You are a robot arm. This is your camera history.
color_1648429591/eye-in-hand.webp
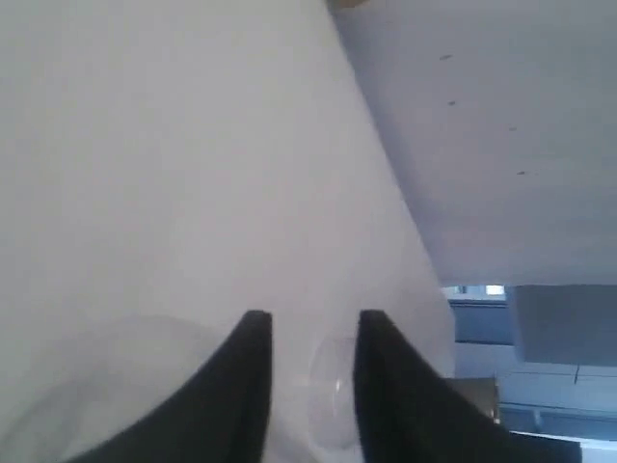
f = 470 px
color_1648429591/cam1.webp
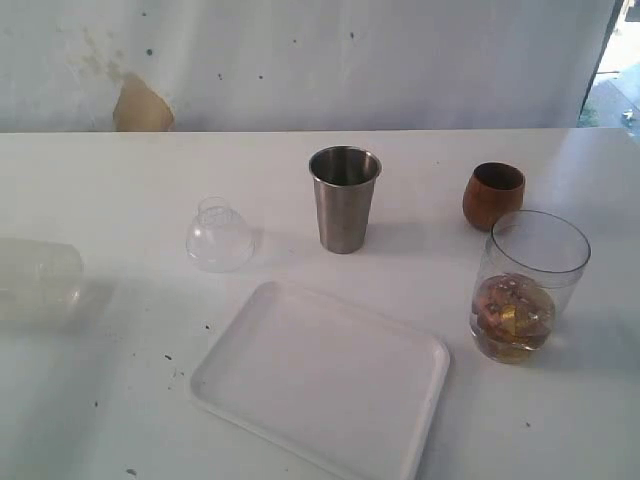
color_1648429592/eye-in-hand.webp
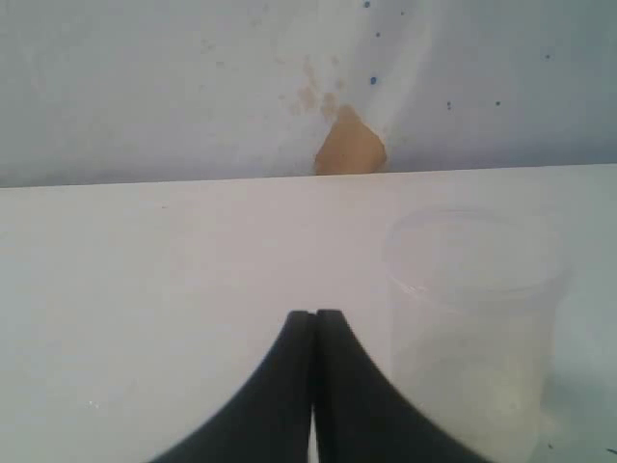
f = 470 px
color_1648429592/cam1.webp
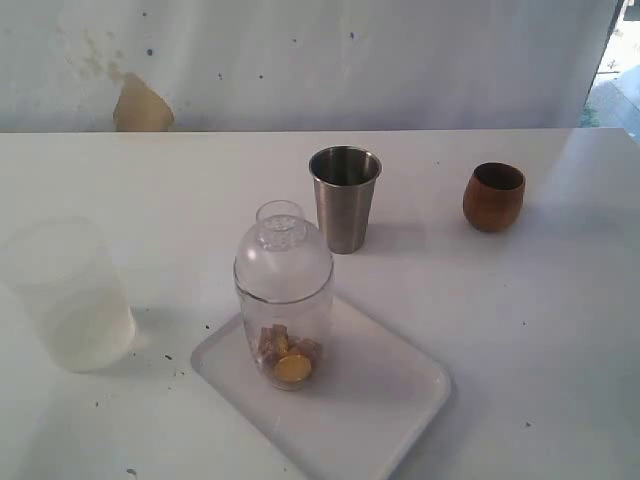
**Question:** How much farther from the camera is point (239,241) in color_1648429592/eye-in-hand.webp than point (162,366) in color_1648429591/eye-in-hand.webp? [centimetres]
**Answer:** 30.0 centimetres.

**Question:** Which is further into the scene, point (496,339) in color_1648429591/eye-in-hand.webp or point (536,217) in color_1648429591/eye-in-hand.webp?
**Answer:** Point (496,339) in color_1648429591/eye-in-hand.webp.

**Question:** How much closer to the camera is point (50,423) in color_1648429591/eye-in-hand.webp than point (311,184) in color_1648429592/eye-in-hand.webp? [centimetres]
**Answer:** 48.9 centimetres.

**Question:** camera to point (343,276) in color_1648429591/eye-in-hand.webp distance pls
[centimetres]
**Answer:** 47.3 centimetres.

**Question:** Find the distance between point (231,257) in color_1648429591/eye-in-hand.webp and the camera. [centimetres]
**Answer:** 29.8 centimetres.

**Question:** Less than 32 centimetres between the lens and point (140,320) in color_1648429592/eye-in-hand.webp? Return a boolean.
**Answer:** False

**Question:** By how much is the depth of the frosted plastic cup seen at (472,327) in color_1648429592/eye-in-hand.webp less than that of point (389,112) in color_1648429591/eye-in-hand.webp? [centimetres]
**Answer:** 34.0 centimetres.

